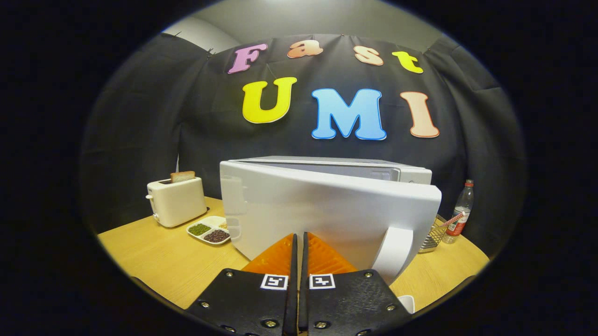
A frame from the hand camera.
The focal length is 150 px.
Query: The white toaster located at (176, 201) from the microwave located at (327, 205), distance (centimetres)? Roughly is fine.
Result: I get 49 centimetres.
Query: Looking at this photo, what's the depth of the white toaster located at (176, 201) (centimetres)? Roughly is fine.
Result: The camera is 36 centimetres from the white toaster located at (176, 201).
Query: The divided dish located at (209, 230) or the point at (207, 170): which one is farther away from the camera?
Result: That would be the point at (207, 170).
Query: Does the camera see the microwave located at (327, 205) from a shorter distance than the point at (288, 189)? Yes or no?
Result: Yes
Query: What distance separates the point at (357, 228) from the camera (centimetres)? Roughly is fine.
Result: The point at (357, 228) sits about 12 centimetres away.
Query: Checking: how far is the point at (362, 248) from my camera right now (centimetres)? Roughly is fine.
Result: Approximately 11 centimetres.
